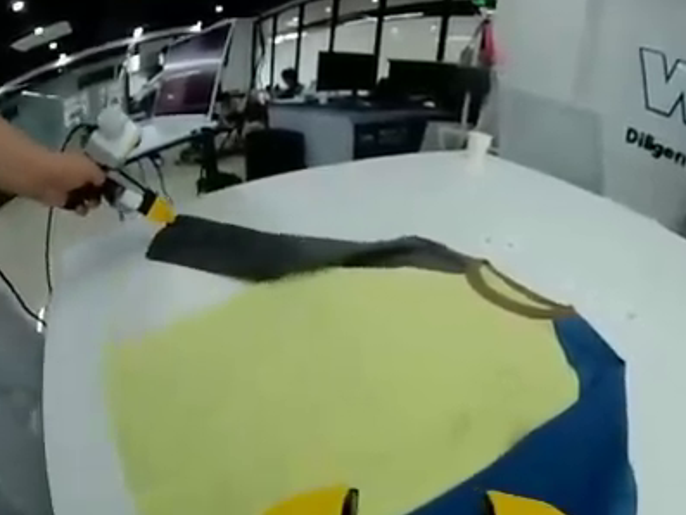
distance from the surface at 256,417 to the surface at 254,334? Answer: 93 mm
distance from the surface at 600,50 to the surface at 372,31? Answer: 3032 mm
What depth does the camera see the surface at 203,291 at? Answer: 397 mm
